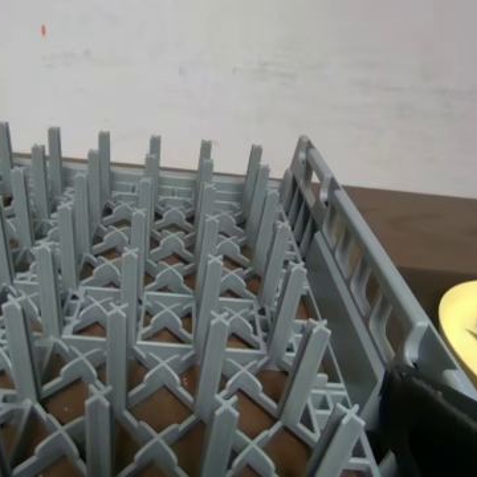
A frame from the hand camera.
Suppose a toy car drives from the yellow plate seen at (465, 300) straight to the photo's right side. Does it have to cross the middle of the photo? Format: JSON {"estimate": "no"}
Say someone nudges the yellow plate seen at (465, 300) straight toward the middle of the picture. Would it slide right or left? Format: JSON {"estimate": "left"}
